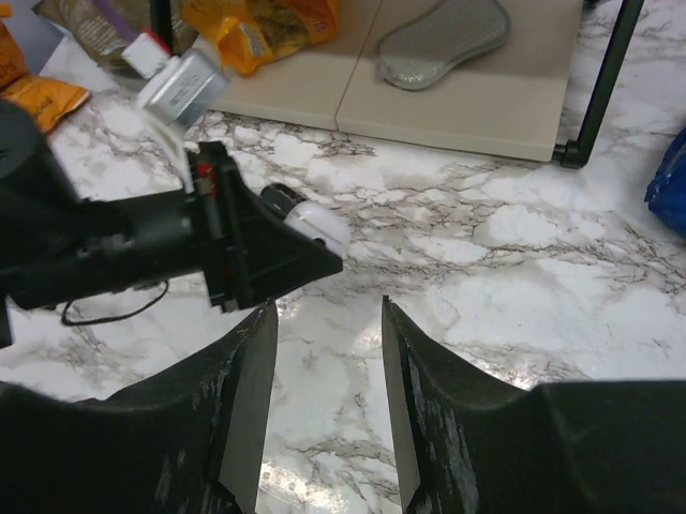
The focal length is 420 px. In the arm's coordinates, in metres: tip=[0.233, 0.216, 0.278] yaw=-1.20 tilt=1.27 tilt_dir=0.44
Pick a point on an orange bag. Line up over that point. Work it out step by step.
Orange bag: at (268, 21)
Spot straight below the gripper: (397, 388)
Offset right in the picture ≈ -0.116 m
Offset up in the picture ≈ 0.393 m
Picture right, in the arm's axes = (cos(yaw), sin(yaw)) = (cos(-1.20), sin(-1.20)) = (0.362, -0.932)
Picture up, in the arm's axes = (-sin(yaw), cos(yaw)) = (0.932, 0.362)
Move = offset right * picture right + offset up * picture up = -0.116 * (0.362, -0.932) + 0.393 * (0.932, 0.362) = (0.324, 0.250) m
Target = tip + move = (0.233, 0.216) + (0.324, 0.250) = (0.557, 0.466) m
Length of the move = sqrt(0.324^2 + 0.250^2) = 0.409 m
Already lined up (within 0.02 m)? 0.409 >= 0.02, so no
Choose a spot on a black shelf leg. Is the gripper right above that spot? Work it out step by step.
Black shelf leg: at (600, 91)
Spot straight below the gripper: (397, 388)
Offset right in the picture ≈ 0.206 m
Offset up in the picture ≈ 0.248 m
Picture right, in the arm's axes = (cos(yaw), sin(yaw)) = (cos(-1.20), sin(-1.20)) = (0.362, -0.932)
Picture up, in the arm's axes = (-sin(yaw), cos(yaw)) = (0.932, 0.362)
Move = offset right * picture right + offset up * picture up = 0.206 * (0.362, -0.932) + 0.248 * (0.932, 0.362) = (0.306, -0.102) m
Target = tip + move = (0.233, 0.216) + (0.306, -0.102) = (0.539, 0.114) m
Length of the move = sqrt(0.306^2 + (-0.102)^2) = 0.323 m
Lined up (within 0.02 m)? 0.323 >= 0.02, so no
